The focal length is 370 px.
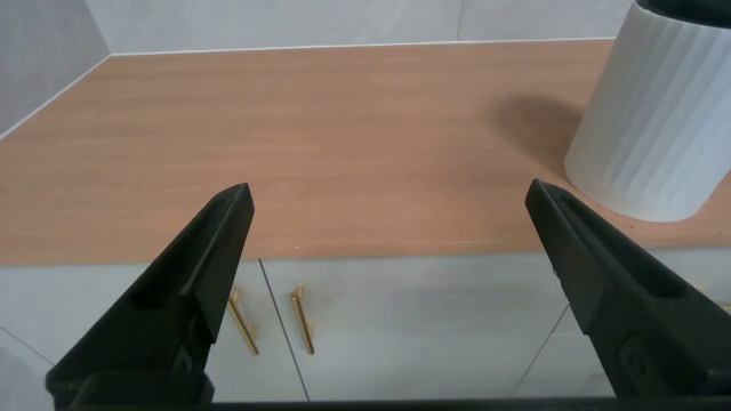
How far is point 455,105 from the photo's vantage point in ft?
2.09

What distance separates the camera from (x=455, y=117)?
23.89 inches

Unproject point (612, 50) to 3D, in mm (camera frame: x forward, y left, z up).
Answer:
(390, -264, 171)

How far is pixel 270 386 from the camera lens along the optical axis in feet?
2.39

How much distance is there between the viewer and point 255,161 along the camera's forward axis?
0.53m

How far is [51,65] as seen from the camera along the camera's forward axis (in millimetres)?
704

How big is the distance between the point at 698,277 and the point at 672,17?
370mm

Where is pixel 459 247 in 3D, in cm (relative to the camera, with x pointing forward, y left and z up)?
(40.6, -10.4, -3.9)

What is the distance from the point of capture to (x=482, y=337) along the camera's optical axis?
23.40 inches

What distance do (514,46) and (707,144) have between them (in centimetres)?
58.8

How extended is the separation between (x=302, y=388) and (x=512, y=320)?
17.32 inches

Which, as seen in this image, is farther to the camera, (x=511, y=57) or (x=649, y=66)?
(x=511, y=57)

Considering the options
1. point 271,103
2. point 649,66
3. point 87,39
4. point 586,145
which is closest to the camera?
point 649,66

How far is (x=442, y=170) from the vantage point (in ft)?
1.64

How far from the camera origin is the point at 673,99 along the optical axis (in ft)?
1.12

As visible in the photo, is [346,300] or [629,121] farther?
[346,300]

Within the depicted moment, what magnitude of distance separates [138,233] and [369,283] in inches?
10.98

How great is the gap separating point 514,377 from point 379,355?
0.30 m

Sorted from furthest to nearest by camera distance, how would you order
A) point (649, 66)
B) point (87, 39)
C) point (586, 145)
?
point (87, 39), point (586, 145), point (649, 66)

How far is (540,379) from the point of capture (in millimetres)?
757

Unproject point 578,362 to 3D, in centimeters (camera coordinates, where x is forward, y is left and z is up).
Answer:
(70.1, -40.9, -28.9)

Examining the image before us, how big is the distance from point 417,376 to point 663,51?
24.68 inches

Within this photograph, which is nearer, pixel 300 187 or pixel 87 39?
pixel 300 187
